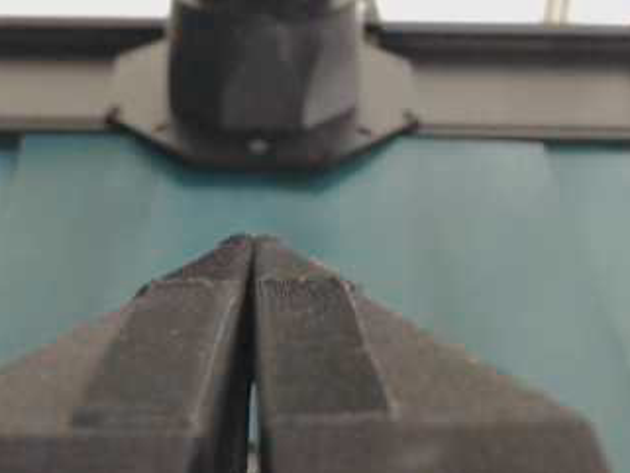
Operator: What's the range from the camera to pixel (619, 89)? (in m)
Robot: 0.861 m
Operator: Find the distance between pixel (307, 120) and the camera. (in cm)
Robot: 75.8 cm
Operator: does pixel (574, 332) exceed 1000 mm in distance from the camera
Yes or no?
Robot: no
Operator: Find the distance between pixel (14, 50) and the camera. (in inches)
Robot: 35.0 in
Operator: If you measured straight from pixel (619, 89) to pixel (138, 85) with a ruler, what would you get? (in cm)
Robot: 32.8 cm
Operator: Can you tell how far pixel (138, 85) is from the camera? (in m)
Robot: 0.814 m
